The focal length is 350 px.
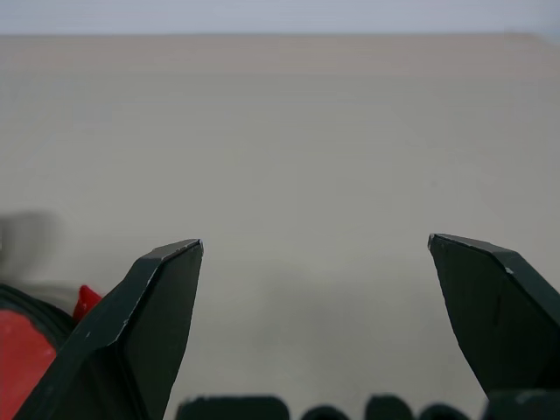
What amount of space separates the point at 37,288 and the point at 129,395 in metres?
0.190

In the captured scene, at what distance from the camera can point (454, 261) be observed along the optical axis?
8.9cm

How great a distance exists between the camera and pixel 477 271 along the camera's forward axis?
0.080 m

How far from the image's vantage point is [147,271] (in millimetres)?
72

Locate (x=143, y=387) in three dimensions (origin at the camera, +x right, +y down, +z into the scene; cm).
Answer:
(-2.5, 3.3, 6.4)

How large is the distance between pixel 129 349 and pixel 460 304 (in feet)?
0.253

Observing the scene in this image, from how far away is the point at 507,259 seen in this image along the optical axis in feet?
0.243

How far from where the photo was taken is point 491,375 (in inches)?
2.93

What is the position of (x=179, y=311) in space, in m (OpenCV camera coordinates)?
(-0.023, 0.024, 0.083)

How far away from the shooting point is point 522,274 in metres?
0.070

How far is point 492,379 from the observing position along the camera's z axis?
74 millimetres

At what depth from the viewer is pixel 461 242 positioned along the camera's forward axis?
8.7 cm

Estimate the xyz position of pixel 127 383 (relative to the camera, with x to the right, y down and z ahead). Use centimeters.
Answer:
(-2.6, 3.1, 6.1)

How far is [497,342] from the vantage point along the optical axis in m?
0.073

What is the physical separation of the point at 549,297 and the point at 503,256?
0.012 m

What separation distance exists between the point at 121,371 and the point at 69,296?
174mm
